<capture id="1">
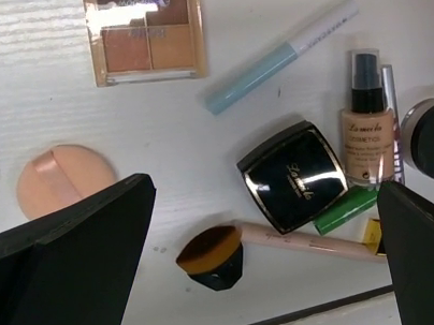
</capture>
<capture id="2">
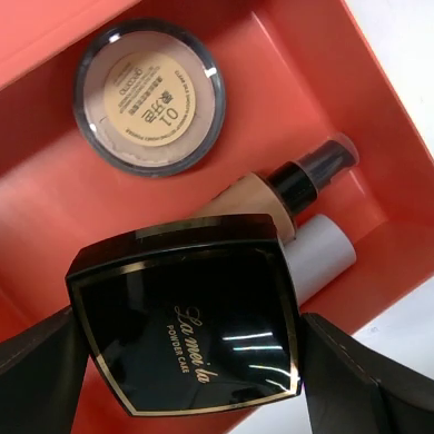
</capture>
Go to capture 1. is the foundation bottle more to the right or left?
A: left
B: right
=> B: right
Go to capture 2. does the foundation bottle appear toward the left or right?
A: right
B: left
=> A: right
